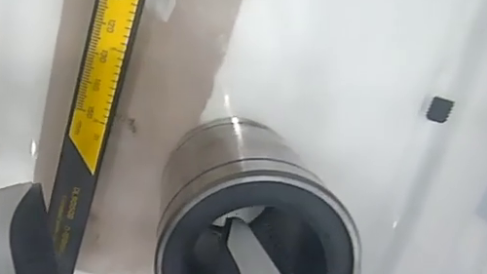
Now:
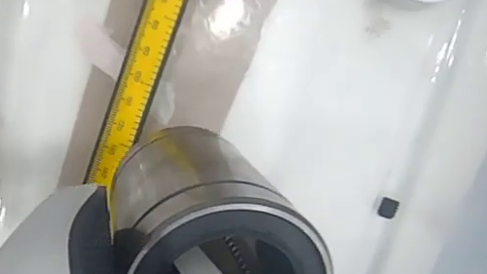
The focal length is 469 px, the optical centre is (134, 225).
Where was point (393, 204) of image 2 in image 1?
[446, 105]
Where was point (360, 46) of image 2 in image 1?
out of view
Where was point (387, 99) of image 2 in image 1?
out of view
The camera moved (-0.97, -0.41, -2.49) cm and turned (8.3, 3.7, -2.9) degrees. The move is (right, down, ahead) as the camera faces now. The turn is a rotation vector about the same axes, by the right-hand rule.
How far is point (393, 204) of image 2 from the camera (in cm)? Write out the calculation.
Match in image 1: (446, 105)
Lens distortion: too large to triangulate
Estimated depth ~ 19.6 cm
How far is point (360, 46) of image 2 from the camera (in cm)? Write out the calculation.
Match in image 1: out of view, so can't triangulate
Estimated depth ~ 18.3 cm
